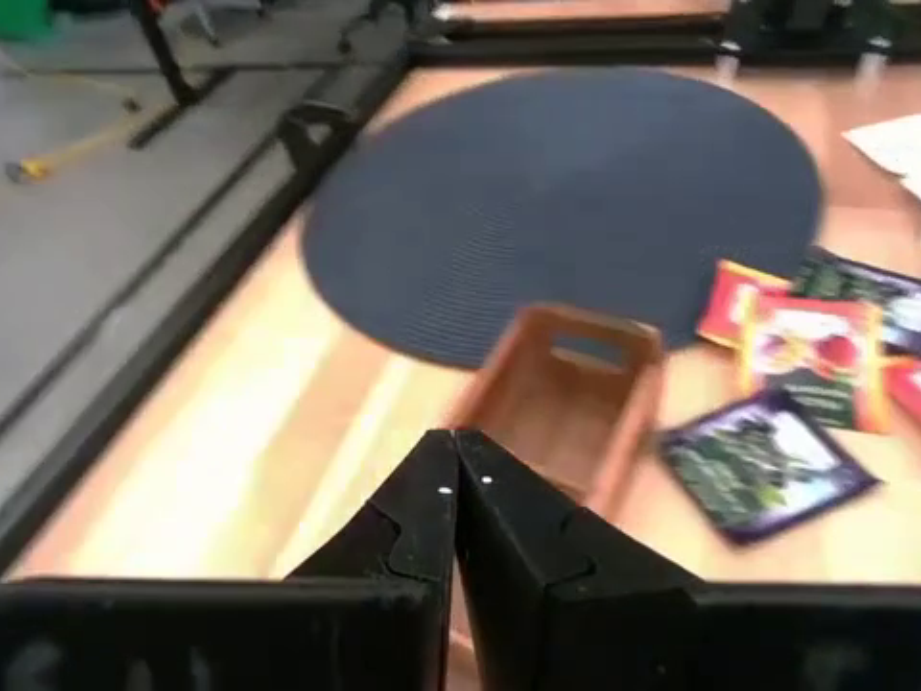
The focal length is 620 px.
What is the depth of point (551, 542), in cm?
6.6
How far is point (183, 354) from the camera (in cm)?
43.5
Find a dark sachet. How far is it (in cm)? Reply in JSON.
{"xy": [918, 304], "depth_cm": 33.5}
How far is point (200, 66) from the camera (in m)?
3.265
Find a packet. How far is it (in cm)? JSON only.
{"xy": [810, 338], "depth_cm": 33.0}
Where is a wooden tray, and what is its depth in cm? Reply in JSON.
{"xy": [559, 402], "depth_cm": 33.6}
